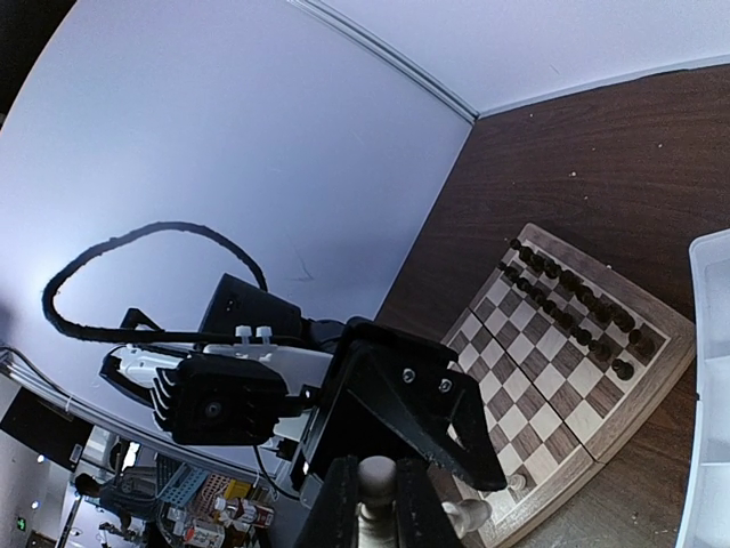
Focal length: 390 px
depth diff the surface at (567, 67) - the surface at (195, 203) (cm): -16.4
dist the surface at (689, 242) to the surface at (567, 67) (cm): 39.8
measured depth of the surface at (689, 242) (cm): 29.2
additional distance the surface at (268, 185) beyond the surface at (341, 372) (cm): 57.3
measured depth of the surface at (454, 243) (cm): 67.7
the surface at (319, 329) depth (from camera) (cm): 26.8
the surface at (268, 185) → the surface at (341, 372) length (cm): 64.2
